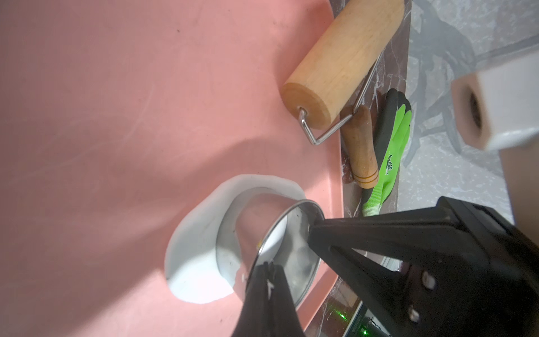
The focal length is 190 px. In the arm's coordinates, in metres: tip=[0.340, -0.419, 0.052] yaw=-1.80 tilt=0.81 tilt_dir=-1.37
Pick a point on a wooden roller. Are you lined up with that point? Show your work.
Wooden roller: at (319, 88)
Spot straight below the gripper: (227, 244)
Offset right in the image ≈ 0.042 m
Offset up in the image ≈ 0.090 m
Image right, in the arm's axes = (cos(yaw), sin(yaw)) = (cos(-1.80), sin(-1.80)) = (-0.227, -0.974)
Image up, in the arm's axes = (-sin(yaw), cos(yaw)) = (0.974, -0.227)
Move = offset right × image right + offset up × image up = 0.042 × (-0.227, -0.974) + 0.090 × (0.974, -0.227) = (0.078, -0.061) m
New position = tip + move = (0.340, -0.419) + (0.078, -0.061) = (0.418, -0.480) m
Length of the move = √(0.078² + (-0.061)²) = 0.099 m
Lined up (within 0.02 m)? 0.099 ≥ 0.02, so no
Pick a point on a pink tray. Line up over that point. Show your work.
Pink tray: at (143, 108)
Spot straight below the gripper: (227, 244)
Offset right in the image ≈ -0.039 m
Offset up in the image ≈ 0.076 m
Image right, in the arm's axes = (cos(yaw), sin(yaw)) = (cos(-1.80), sin(-1.80)) = (-0.227, -0.974)
Image up, in the arm's axes = (-sin(yaw), cos(yaw)) = (0.974, -0.227)
Move = offset right × image right + offset up × image up = -0.039 × (-0.227, -0.974) + 0.076 × (0.974, -0.227) = (0.083, 0.021) m
New position = tip + move = (0.340, -0.419) + (0.083, 0.021) = (0.423, -0.398) m
Length of the move = √(0.083² + 0.021²) = 0.086 m
Lined up before moving (within 0.02 m)? 0.086 ≥ 0.02, so no
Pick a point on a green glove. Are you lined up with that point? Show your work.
Green glove: at (397, 103)
Spot straight below the gripper: (227, 244)
Offset right in the image ≈ 0.289 m
Offset up in the image ≈ 0.108 m
Image right, in the arm's axes = (cos(yaw), sin(yaw)) = (cos(-1.80), sin(-1.80)) = (-0.227, -0.974)
Image up, in the arm's axes = (-sin(yaw), cos(yaw)) = (0.974, -0.227)
Move = offset right × image right + offset up × image up = 0.289 × (-0.227, -0.974) + 0.108 × (0.974, -0.227) = (0.040, -0.306) m
New position = tip + move = (0.340, -0.419) + (0.040, -0.306) = (0.380, -0.725) m
Length of the move = √(0.040² + (-0.306)²) = 0.309 m
Lined up (within 0.02 m)? 0.309 ≥ 0.02, so no
